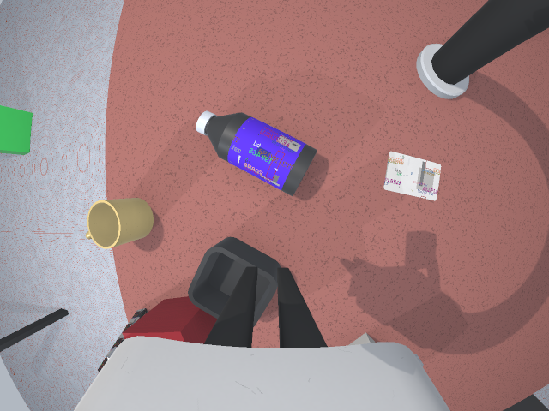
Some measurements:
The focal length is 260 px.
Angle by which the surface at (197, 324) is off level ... 90 deg
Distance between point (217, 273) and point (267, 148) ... 19.4 cm
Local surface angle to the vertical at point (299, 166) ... 87 deg
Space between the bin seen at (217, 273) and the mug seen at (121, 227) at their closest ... 10.8 cm
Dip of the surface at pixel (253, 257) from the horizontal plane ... 90 deg
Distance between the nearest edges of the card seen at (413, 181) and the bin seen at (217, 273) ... 17.7 cm
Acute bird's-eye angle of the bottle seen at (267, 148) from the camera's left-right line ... 28 deg
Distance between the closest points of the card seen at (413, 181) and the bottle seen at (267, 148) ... 10.2 cm
